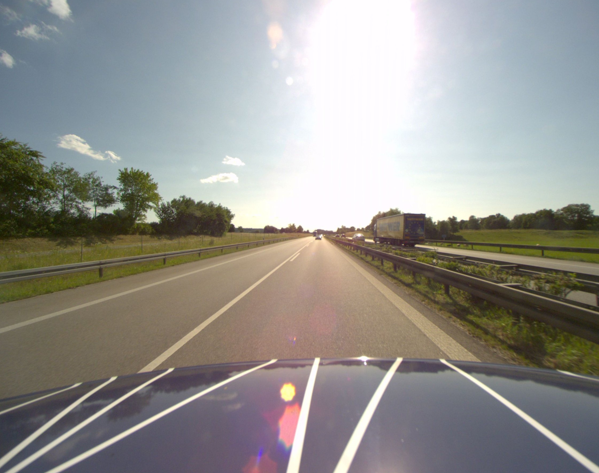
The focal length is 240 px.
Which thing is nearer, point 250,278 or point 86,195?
point 250,278

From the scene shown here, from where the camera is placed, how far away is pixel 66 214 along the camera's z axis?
3508 cm

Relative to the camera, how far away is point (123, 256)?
1860cm

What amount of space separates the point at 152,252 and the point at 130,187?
93.4 ft

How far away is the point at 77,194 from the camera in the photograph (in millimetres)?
36082

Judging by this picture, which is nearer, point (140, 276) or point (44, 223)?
point (140, 276)

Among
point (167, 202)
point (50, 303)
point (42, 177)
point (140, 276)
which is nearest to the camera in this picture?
point (50, 303)

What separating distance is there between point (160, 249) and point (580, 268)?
30874 millimetres

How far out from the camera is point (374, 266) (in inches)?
458

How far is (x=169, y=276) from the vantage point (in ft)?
36.6

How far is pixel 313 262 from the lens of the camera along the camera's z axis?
46.5 ft

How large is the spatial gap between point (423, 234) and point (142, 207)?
157 ft

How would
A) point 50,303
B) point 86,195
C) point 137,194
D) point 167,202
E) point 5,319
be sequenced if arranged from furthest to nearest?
point 167,202 > point 137,194 > point 86,195 > point 50,303 > point 5,319

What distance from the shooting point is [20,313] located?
6.47 meters

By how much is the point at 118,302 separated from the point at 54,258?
46.9 ft

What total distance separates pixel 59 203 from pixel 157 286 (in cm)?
3686

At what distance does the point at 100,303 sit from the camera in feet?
22.8

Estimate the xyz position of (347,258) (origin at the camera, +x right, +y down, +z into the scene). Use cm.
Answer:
(320, 146, 1567)

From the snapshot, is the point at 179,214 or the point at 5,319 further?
the point at 179,214

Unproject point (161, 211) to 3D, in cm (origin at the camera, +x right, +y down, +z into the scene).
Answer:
(-3110, -567, 5809)

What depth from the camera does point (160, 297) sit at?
289 inches

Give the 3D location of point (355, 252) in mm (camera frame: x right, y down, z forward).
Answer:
(4670, 1331, 19537)

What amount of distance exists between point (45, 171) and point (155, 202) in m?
17.9
